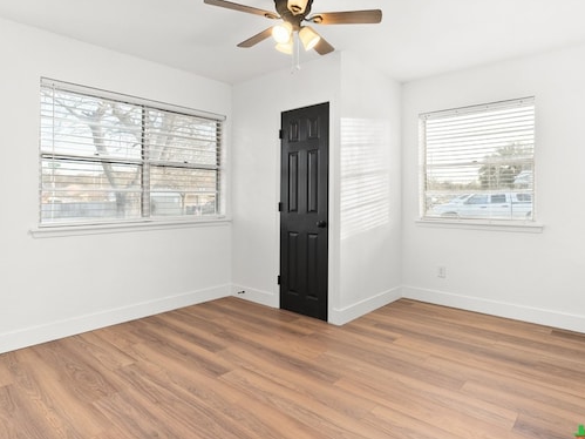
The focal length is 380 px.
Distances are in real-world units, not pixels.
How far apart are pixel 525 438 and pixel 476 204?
2616 millimetres

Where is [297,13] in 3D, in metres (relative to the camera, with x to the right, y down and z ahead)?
(0.03, -1.31, 2.35)

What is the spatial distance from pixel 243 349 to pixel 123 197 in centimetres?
198

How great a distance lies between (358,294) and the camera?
154 inches

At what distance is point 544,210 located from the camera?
3.60 metres

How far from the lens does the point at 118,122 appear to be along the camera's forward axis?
375 cm

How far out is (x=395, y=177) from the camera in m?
4.50

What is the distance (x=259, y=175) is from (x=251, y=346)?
6.68ft

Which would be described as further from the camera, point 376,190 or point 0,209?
point 376,190

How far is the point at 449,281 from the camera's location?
4.27 meters

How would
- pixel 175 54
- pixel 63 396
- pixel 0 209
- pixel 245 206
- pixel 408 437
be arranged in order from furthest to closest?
pixel 245 206 → pixel 175 54 → pixel 0 209 → pixel 63 396 → pixel 408 437

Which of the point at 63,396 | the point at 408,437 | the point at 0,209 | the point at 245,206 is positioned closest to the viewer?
the point at 408,437

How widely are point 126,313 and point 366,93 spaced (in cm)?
333

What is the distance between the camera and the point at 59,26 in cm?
311

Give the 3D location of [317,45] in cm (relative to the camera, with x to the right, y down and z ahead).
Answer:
(19, -130, 277)

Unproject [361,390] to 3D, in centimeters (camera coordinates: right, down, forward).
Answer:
(45, 109, 244)

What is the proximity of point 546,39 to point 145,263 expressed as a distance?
4350 millimetres

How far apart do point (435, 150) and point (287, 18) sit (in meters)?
2.60

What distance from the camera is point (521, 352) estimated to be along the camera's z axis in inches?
118

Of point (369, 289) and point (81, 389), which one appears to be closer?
point (81, 389)

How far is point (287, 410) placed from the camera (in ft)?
7.29

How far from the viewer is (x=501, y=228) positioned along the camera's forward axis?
386cm
